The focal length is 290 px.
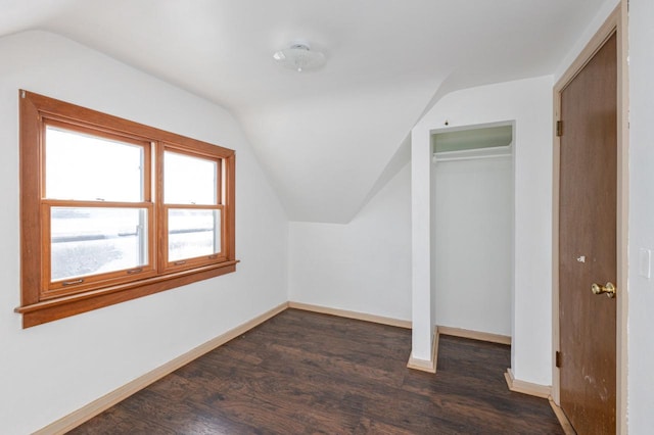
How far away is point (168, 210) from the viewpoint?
2.51m

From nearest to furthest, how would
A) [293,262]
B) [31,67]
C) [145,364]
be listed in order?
[31,67], [145,364], [293,262]

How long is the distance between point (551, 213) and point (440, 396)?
5.03ft

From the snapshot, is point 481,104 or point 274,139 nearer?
point 481,104

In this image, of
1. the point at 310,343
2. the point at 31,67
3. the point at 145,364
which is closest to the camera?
the point at 31,67

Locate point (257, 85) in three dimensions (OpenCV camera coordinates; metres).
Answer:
(-0.56, -1.06, 2.35)

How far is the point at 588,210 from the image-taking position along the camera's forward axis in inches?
62.1

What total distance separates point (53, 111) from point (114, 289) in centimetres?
118

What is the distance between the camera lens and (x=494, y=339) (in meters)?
3.00

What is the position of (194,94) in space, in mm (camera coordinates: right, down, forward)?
(-1178, -1096, 2600)

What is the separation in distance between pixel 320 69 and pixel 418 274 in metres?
1.81

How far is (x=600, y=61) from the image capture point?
1453 millimetres

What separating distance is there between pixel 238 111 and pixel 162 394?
252cm

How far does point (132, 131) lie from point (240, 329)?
218cm

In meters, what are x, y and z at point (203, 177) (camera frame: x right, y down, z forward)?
(-1.23, -0.40, 2.91)

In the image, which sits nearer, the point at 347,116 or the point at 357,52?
the point at 357,52

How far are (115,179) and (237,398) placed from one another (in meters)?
1.83

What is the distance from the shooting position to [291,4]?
143cm

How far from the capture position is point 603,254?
4.66 feet

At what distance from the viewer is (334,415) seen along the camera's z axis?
1.93 meters

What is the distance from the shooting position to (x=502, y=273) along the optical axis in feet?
9.88

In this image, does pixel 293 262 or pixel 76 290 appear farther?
pixel 293 262

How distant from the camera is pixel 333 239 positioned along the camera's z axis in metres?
3.86
